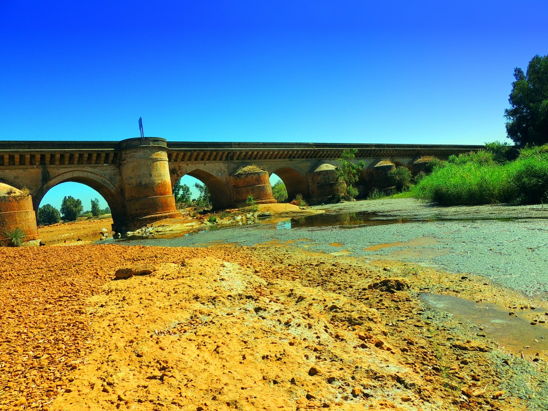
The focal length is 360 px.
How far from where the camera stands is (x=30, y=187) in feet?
56.3

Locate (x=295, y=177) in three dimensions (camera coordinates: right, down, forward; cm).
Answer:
(184, -240, 3098)

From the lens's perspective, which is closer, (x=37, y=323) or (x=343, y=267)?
(x=37, y=323)

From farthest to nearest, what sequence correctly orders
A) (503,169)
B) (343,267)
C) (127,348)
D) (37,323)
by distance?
1. (503,169)
2. (343,267)
3. (37,323)
4. (127,348)

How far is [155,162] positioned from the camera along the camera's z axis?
20.0 m

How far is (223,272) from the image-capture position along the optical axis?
17.4 ft

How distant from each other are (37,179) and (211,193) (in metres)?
11.5

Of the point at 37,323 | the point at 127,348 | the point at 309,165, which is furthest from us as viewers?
the point at 309,165

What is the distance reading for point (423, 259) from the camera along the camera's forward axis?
560 centimetres

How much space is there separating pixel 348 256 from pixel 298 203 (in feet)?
69.5

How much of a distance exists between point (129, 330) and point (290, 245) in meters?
5.69

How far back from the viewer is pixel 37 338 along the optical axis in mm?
2932

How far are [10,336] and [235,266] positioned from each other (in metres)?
3.30

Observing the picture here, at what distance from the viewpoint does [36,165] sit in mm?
17312

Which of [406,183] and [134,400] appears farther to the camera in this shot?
[406,183]

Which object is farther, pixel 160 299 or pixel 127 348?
pixel 160 299

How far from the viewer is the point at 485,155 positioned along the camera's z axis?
29.9 metres

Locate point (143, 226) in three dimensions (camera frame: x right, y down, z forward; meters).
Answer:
(-6.98, 1.13, 18.95)

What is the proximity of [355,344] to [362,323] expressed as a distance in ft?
1.37

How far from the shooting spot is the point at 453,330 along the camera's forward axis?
9.98 ft

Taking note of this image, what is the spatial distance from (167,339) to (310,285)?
2.22m

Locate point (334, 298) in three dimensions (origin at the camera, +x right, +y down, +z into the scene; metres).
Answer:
(0.69, 1.06, 4.05)

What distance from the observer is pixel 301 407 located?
6.71 ft
